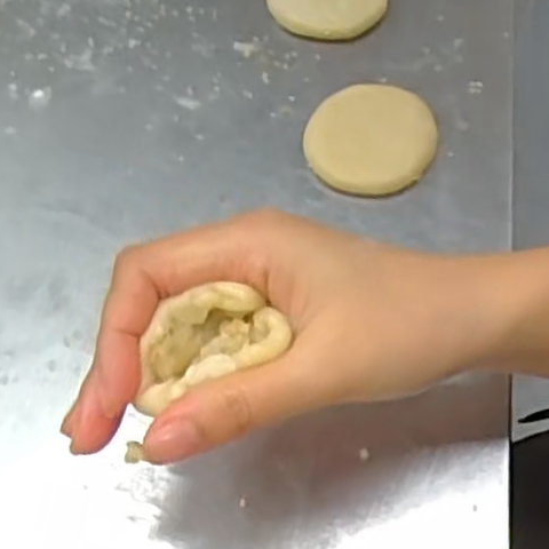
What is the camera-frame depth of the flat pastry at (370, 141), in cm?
42.0
